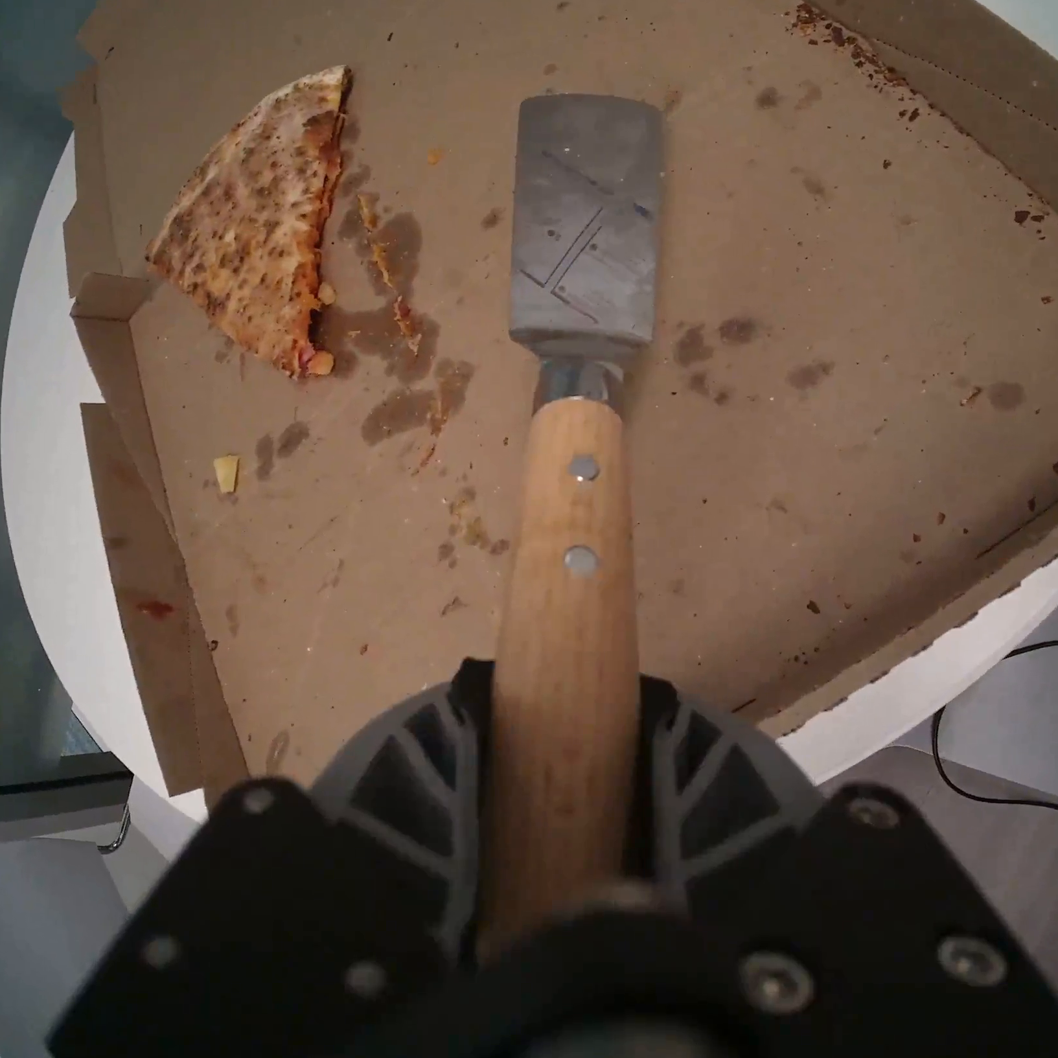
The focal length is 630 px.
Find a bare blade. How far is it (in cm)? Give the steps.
Position in the image: (586, 225)
Opposite edges: (513, 227), (659, 233)
Span in pixels = sqrt((659 - 513)^2 + (233 - 227)^2) = 146 px
Actual span ≈ 5.2 cm
Depth = focal length * actual span / span in pixels = 630 * 5.2 / 146 = 22.4 cm
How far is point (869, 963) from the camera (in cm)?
5.4
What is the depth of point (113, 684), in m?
0.36
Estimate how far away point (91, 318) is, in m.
0.39
